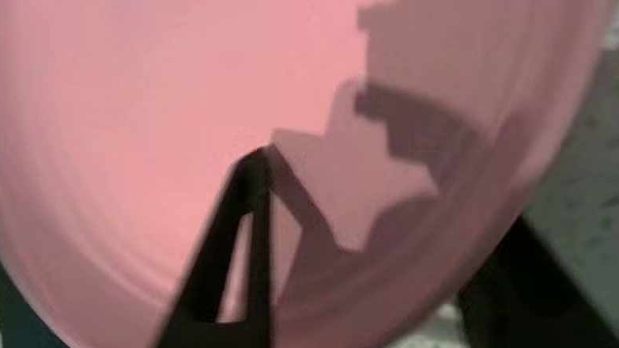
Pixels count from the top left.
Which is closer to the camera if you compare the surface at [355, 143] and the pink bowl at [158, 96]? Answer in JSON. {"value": "surface at [355, 143]"}
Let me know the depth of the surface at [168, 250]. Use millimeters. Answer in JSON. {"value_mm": 160}
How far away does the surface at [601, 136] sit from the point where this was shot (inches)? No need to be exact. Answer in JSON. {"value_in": 4}
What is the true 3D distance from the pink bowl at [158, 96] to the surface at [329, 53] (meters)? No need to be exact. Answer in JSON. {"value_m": 0.06}
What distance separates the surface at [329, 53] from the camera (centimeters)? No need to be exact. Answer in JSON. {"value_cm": 13}
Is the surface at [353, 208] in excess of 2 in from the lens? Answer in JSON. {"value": true}
